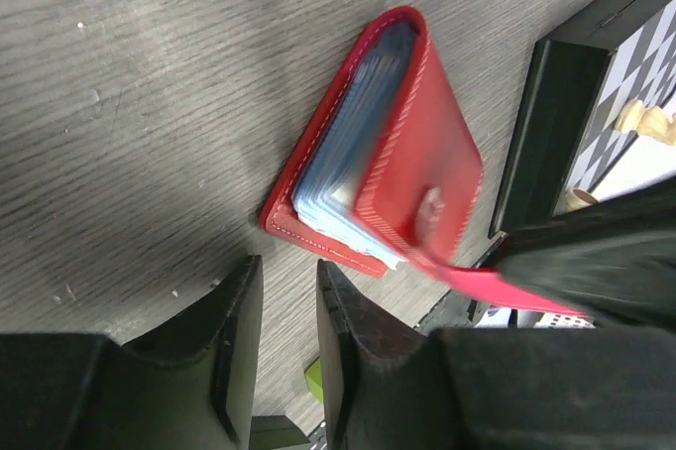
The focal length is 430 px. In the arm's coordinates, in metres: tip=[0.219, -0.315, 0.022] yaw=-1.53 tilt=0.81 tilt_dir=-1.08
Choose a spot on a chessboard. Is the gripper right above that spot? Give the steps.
Chessboard: pixel (611, 58)
Going straight down, the gripper lands at: (267, 254)
Offset right in the image ~ 0.201 m
Offset up in the image ~ 0.047 m
Image right, in the arm's axes = (cos(yaw), sin(yaw)) = (cos(-1.53), sin(-1.53)) = (0.041, -0.999)
Image up, in the arm's axes = (-sin(yaw), cos(yaw)) = (0.999, 0.041)
Move = offset right * image right + offset up * image up = 0.201 * (0.041, -0.999) + 0.047 * (0.999, 0.041) = (0.055, -0.199) m
Goal = tip + move = (0.219, -0.315) + (0.055, -0.199) = (0.274, -0.514) m
Distance to move = sqrt(0.055**2 + (-0.199)**2) = 0.206 m
Lined up (within 0.02 m)? 0.206 >= 0.02, so no
